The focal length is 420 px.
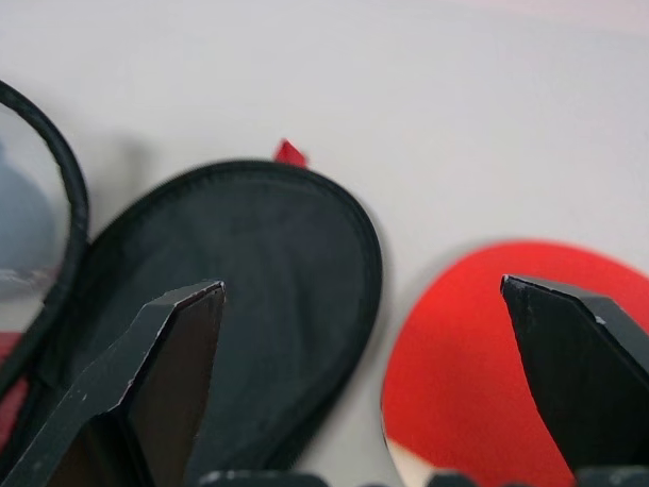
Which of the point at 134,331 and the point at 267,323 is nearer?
the point at 134,331

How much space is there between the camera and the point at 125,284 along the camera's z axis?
8.92 inches

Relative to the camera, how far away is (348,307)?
21.1cm

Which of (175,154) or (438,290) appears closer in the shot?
(438,290)

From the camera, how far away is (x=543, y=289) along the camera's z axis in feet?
0.28

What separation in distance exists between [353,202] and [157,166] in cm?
13.3

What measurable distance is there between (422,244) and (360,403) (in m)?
0.09

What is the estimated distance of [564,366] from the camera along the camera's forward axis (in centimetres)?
7.9

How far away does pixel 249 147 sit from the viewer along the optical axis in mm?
280

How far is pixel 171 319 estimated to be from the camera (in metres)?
0.07

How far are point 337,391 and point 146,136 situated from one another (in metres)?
0.22

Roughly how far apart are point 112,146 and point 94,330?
13.7cm

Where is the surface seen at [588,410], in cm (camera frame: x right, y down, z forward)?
(4.5, 2.9, 7.2)

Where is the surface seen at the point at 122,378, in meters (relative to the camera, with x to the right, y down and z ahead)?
(-0.029, 0.020, 0.060)

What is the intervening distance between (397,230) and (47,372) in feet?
0.64

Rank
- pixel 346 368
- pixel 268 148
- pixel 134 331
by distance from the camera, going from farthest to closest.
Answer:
pixel 268 148
pixel 346 368
pixel 134 331

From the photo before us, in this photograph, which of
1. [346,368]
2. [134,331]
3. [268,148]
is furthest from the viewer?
[268,148]

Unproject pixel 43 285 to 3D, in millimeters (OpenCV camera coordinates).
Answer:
(-153, 23, 221)

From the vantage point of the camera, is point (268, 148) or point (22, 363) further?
point (268, 148)

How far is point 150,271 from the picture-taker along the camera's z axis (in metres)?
0.23

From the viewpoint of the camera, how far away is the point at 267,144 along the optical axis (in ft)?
0.92

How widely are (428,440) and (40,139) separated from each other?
0.26 meters

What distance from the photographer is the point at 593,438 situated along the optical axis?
7.1 centimetres
